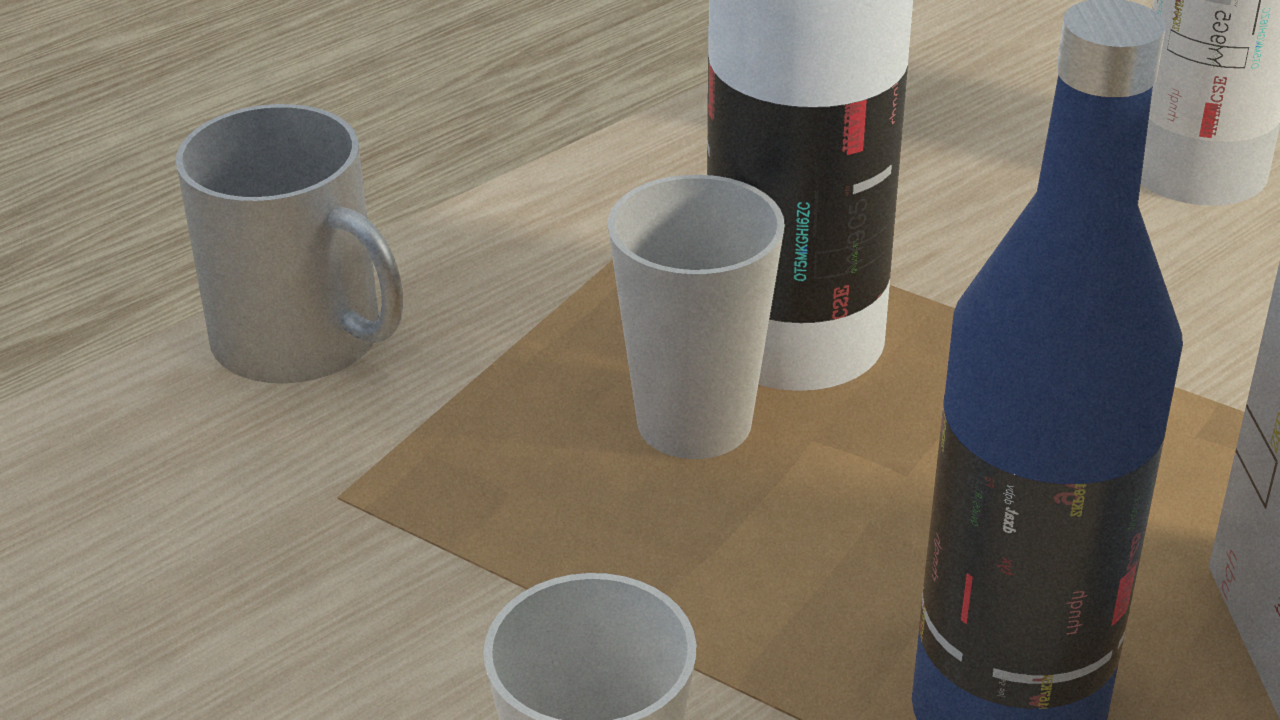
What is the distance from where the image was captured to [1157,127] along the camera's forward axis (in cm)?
103.9

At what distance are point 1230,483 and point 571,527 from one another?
0.277 metres

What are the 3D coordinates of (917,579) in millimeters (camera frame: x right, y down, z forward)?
(117, 93, 827)

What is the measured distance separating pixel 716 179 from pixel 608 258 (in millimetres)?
159

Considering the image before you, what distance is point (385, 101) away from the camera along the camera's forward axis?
2.368m

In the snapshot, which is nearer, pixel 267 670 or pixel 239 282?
pixel 267 670

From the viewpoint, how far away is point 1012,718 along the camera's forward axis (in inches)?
28.43

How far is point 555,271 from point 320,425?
6.33 inches

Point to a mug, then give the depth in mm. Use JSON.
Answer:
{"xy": [285, 247], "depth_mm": 891}

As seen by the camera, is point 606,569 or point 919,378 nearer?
point 606,569

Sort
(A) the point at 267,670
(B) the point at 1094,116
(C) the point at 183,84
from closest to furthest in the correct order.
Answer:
(B) the point at 1094,116, (A) the point at 267,670, (C) the point at 183,84

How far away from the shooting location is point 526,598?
0.697 m

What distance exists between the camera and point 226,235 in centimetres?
88.9

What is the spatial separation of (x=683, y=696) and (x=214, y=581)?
0.842 ft

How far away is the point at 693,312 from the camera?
827mm

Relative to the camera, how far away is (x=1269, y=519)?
760 millimetres

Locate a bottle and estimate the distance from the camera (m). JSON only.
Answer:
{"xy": [1054, 410], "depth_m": 0.632}

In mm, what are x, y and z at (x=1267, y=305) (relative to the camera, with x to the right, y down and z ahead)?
(313, -27, 978)

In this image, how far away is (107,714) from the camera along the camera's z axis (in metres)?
0.775
